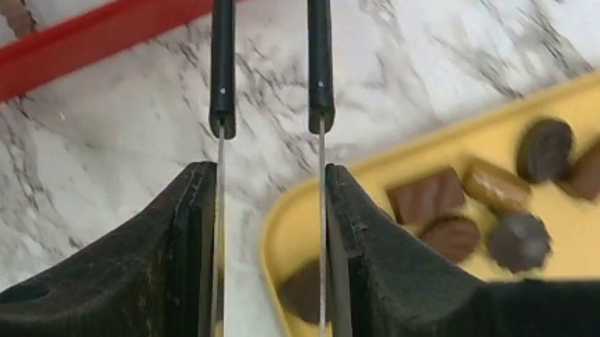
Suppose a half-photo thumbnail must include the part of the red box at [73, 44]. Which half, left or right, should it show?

left

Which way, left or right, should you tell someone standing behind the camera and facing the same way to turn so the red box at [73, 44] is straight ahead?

left

